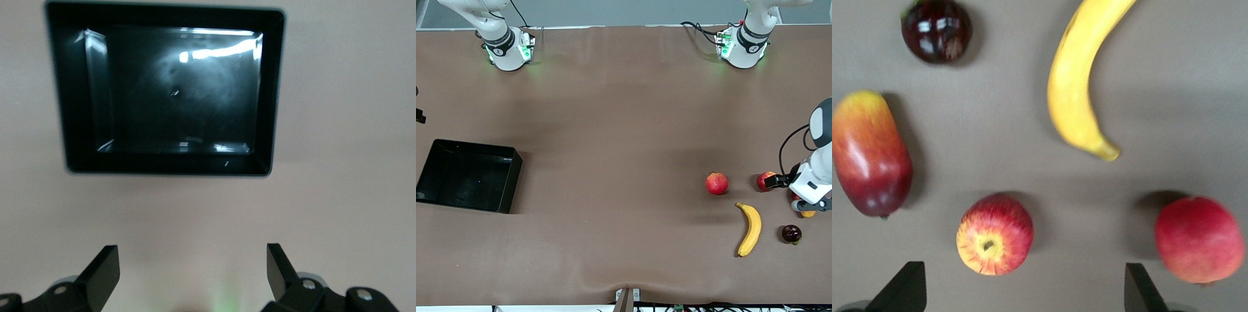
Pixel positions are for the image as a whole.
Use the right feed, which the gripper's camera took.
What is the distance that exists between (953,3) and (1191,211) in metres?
0.275

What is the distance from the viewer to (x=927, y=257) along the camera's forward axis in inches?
14.99

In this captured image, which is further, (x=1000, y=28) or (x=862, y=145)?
(x=1000, y=28)

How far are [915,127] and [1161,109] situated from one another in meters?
0.250

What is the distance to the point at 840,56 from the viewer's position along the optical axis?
1.117 feet

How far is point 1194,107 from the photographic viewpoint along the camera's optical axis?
1.078 ft

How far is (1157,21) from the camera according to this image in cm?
31.6

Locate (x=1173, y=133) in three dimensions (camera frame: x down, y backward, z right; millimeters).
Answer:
(-23, -335, 133)

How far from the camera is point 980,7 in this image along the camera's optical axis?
323 millimetres

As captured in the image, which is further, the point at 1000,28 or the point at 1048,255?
the point at 1048,255

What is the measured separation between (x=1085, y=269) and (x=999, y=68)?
0.761 ft

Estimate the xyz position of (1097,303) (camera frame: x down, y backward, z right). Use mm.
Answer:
(165, -378, 64)

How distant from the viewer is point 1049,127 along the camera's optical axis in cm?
34.3

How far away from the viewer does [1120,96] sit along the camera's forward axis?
1.089ft

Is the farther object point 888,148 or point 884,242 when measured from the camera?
point 884,242

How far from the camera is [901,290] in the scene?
0.417ft

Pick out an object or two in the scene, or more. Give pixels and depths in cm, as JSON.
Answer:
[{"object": "apple", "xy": [995, 234], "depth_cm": 30.1}]

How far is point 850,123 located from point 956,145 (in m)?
0.098
